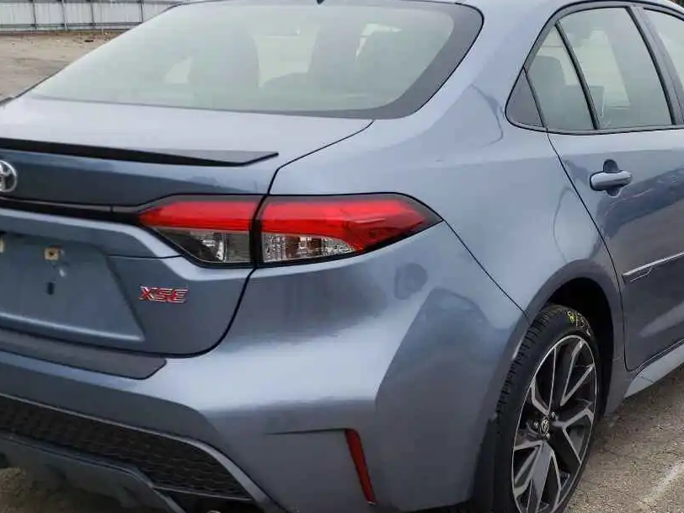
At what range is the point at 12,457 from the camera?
261 centimetres

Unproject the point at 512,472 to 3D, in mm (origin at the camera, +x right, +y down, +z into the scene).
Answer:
(471, 598, 2781)

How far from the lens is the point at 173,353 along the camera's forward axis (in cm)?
233

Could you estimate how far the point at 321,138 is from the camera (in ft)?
8.10

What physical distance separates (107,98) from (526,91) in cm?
120

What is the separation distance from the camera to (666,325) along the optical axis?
361cm

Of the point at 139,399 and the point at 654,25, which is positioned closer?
the point at 139,399

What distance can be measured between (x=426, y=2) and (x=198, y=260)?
4.43ft

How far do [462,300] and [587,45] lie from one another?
1343 millimetres

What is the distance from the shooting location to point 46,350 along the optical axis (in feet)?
8.15

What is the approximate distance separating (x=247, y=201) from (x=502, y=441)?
0.97 m

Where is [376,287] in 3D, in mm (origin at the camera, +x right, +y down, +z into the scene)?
(80, 71, 2317)

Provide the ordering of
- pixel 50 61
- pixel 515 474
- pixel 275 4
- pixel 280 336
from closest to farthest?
pixel 280 336 → pixel 515 474 → pixel 275 4 → pixel 50 61

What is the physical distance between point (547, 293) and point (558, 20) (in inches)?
39.6

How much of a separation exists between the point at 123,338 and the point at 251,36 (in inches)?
50.6

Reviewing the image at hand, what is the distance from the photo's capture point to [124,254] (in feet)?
7.67

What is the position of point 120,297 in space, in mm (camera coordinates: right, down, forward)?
(-503, 96, 2370)

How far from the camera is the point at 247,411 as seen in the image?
7.44ft

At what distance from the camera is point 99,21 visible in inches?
1478

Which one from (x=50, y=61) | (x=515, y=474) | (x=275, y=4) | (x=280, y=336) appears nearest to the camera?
(x=280, y=336)

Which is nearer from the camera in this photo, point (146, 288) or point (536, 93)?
point (146, 288)

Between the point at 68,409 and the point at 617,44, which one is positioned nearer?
the point at 68,409

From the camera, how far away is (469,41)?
9.72 ft
